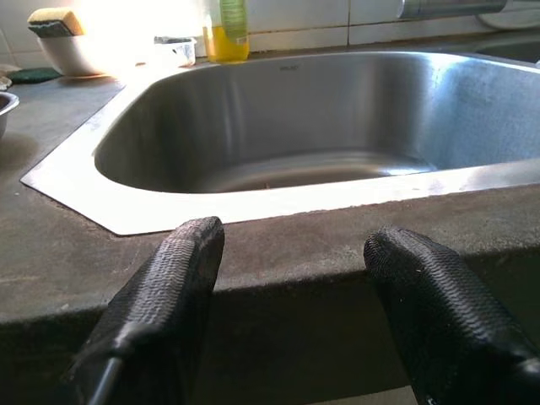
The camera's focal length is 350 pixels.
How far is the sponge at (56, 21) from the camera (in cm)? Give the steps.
Actual span ~ 6.7 cm
Edge pixels: (29, 24), (78, 20)
Span in the image = sqrt((78 - 29)**2 + (24 - 20)**2) = 49 px
Depth = focal length * actual span / span in the image = 350 * 6.7 / 49 = 47.9 cm
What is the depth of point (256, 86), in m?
0.566
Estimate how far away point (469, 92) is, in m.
0.468
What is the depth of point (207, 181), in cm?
55.7
